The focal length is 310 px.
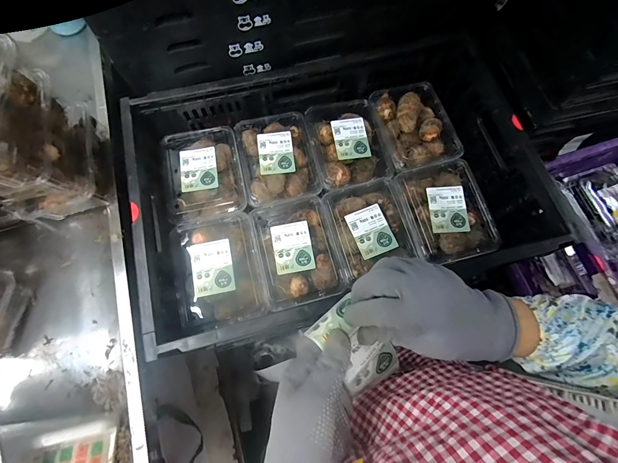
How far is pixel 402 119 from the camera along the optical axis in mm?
585

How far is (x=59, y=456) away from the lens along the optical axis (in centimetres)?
37.7

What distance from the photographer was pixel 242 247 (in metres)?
0.487

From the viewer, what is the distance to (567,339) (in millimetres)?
260

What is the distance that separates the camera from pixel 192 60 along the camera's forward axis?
463 millimetres

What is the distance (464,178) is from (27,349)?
76.6 cm

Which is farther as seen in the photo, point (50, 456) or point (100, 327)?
point (100, 327)

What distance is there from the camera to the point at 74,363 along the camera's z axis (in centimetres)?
46.6

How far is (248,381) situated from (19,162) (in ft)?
3.231

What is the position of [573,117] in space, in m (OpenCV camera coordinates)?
(0.444, -0.192, 0.515)

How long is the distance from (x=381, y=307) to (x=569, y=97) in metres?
0.467

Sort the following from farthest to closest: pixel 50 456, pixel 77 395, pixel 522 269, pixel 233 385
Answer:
pixel 233 385 > pixel 522 269 > pixel 77 395 > pixel 50 456

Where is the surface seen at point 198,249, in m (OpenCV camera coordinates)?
(-0.170, 0.028, 0.471)

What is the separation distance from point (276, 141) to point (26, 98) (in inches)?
13.25

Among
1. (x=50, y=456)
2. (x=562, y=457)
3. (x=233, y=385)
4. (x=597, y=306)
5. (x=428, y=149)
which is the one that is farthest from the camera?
(x=233, y=385)

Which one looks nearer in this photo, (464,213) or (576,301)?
(576,301)

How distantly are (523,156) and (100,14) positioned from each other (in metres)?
0.610

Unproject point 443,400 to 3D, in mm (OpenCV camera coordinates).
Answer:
(108, 136, 245)

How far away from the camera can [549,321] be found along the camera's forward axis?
0.267 metres

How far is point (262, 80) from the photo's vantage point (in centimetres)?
50.4

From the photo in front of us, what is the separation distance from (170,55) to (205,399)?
0.956m

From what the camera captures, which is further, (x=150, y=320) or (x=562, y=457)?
(x=150, y=320)

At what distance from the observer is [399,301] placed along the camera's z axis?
0.249 meters
